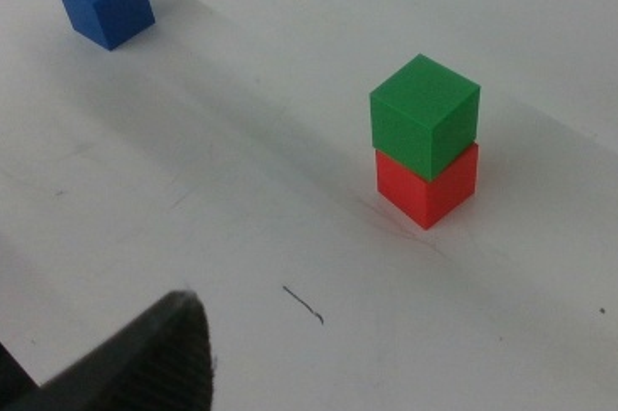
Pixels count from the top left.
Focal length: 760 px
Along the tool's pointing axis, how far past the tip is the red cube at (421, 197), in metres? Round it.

0.36 metres

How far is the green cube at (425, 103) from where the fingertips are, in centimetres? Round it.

35 centimetres

